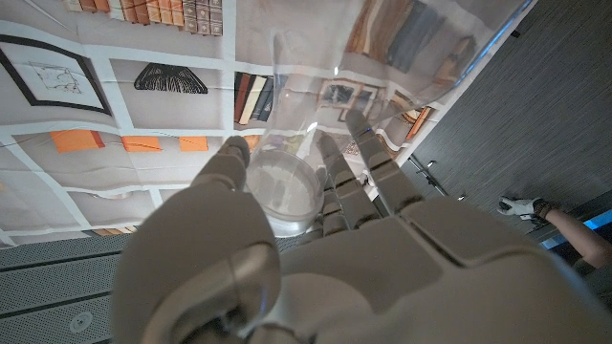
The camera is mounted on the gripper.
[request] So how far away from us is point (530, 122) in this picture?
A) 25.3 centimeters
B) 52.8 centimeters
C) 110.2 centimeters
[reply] C)
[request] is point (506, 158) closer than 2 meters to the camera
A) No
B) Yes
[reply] B)
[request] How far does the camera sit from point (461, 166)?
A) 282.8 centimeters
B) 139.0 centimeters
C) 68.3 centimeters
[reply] B)
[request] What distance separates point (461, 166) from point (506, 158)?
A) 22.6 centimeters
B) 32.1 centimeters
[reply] A)
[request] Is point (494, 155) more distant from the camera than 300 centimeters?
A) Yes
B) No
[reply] B)
